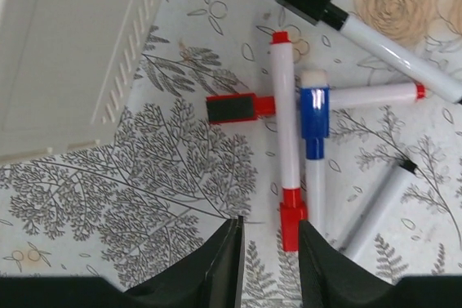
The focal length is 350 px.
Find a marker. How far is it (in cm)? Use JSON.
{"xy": [293, 207], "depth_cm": 17.4}
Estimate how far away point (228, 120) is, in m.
0.166
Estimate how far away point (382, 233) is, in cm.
19.0
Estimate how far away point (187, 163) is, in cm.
18.3
